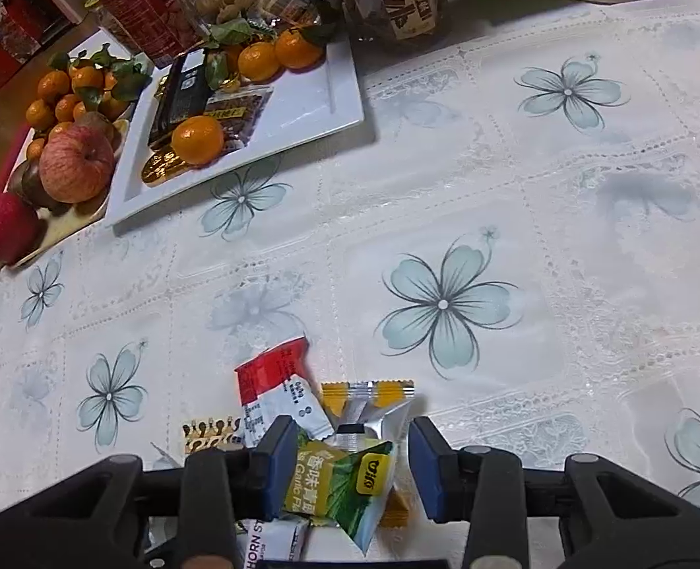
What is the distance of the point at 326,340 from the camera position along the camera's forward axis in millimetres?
288

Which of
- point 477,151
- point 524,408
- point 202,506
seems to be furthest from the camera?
point 477,151

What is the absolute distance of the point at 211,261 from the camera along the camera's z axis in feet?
1.146

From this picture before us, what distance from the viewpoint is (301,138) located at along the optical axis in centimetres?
34.8

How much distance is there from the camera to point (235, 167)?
0.364 metres

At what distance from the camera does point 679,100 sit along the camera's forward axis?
26.8 cm

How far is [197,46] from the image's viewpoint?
1.583 ft

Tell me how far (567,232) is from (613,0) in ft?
0.818

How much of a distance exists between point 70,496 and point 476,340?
0.217m

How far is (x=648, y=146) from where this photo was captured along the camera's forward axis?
263 millimetres

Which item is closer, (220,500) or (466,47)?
(220,500)

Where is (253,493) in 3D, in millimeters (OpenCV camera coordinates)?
(-20, 42, 92)

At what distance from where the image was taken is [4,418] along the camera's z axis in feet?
1.249

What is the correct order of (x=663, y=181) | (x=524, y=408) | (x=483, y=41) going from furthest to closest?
(x=483, y=41)
(x=663, y=181)
(x=524, y=408)

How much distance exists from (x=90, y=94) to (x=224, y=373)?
396 mm

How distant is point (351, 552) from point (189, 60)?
48.1 cm

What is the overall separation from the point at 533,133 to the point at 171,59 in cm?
42.8

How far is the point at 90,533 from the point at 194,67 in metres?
0.492

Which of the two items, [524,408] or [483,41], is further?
[483,41]

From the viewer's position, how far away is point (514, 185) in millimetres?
288

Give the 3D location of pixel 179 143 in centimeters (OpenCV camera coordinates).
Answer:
(-13.5, -11.3, 36.5)

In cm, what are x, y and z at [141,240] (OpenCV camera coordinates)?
(-18.0, -3.9, 39.8)
